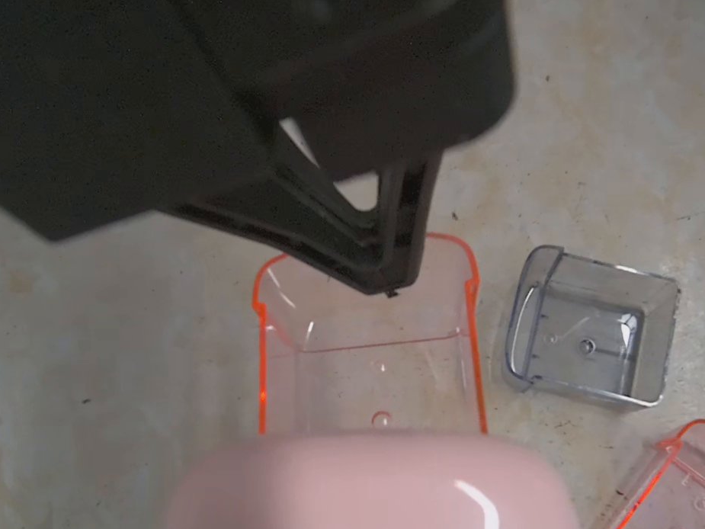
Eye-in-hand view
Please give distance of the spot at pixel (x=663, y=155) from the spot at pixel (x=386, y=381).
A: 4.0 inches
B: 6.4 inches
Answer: B: 6.4 inches
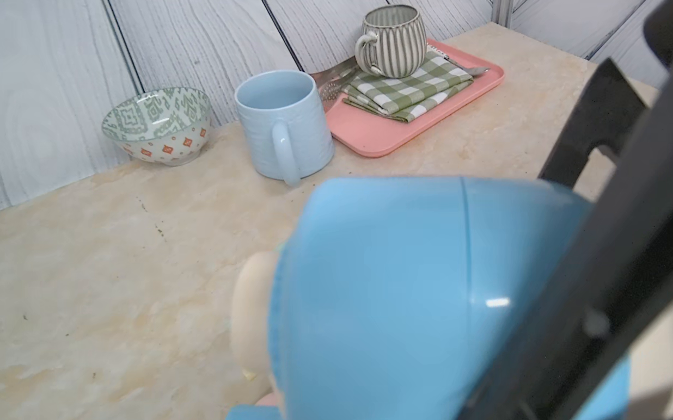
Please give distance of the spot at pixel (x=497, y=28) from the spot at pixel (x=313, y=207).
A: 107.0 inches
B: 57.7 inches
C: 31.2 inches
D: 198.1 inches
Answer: C: 31.2 inches
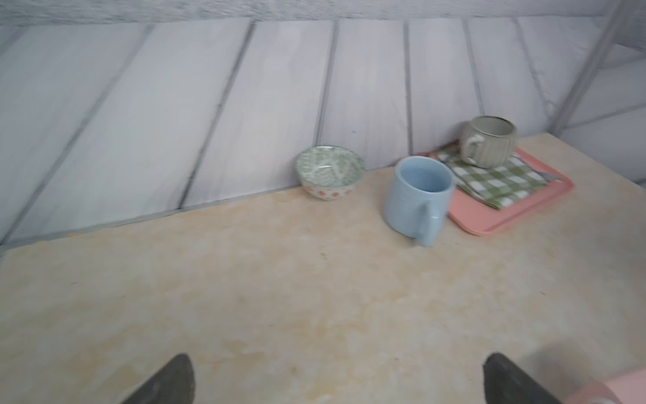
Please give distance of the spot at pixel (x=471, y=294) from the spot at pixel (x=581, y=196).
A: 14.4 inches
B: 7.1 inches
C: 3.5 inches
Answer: A: 14.4 inches
